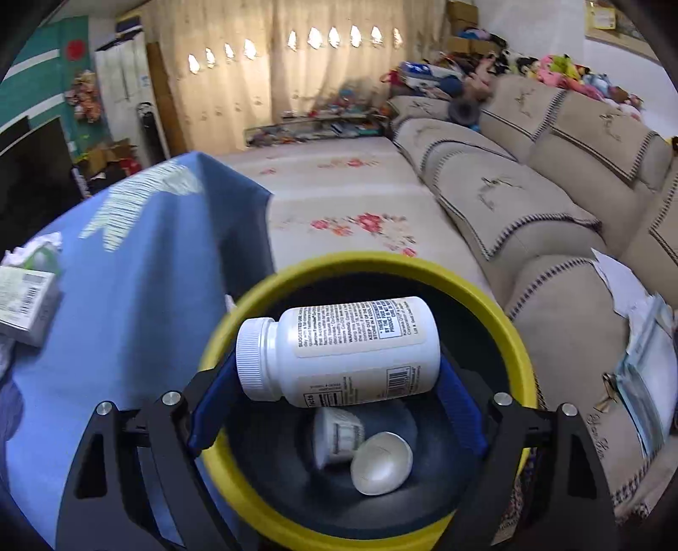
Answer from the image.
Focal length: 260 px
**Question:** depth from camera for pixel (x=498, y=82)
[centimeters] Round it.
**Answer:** 115 centimeters

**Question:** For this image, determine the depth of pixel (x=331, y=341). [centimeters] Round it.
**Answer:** 10 centimeters

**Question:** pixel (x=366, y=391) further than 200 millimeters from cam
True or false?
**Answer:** False

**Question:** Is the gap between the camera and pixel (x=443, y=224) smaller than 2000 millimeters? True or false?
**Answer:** True

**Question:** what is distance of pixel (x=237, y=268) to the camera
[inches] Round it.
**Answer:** 17 inches

